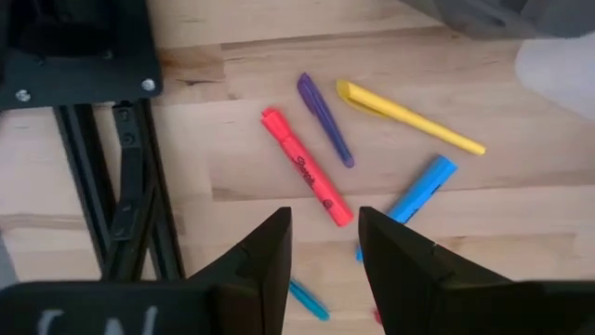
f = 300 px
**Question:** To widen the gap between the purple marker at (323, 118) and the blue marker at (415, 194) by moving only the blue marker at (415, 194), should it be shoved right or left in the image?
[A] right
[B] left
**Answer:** [A]

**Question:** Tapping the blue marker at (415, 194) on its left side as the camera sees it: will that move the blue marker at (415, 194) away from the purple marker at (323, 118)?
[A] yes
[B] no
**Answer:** [A]

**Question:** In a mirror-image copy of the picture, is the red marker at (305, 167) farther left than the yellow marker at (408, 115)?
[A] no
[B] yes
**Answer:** [A]

